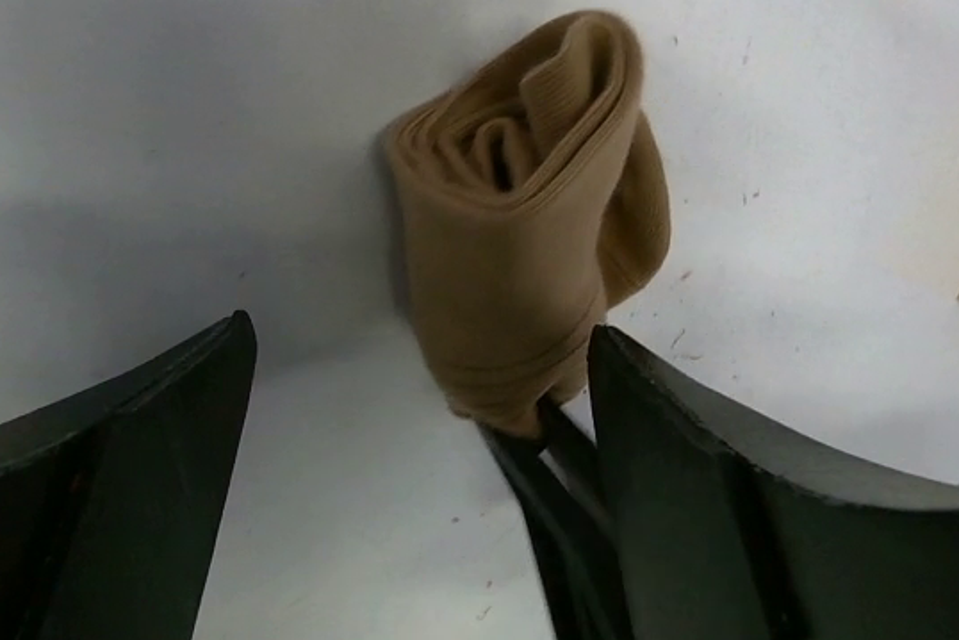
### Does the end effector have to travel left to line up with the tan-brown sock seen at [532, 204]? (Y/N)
N

